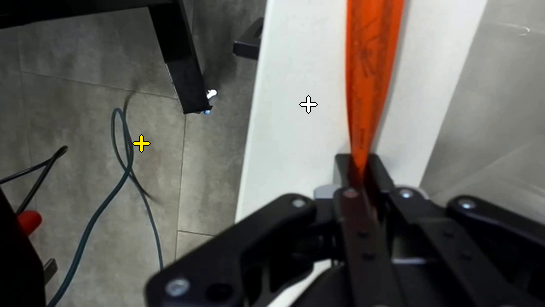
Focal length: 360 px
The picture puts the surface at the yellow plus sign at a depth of 112 centimeters.
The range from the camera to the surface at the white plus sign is 16 centimeters.
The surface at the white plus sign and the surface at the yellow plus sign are 105 centimeters apart.
